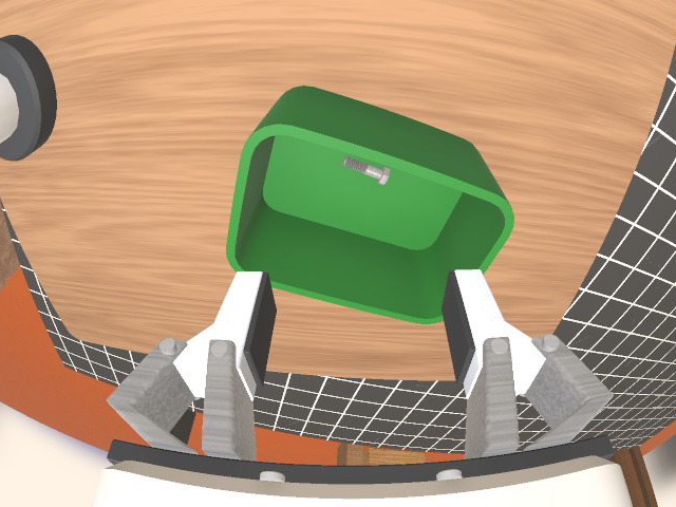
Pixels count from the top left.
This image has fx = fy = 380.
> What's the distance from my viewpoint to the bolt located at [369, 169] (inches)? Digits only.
8
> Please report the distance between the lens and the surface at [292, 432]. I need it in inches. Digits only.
17
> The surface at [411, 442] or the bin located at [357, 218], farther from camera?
surface at [411, 442]
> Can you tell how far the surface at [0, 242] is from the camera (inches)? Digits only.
17
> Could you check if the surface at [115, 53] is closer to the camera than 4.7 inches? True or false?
false
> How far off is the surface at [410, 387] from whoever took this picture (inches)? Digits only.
14
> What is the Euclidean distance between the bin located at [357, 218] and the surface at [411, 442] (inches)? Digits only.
14
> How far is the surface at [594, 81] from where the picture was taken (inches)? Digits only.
7
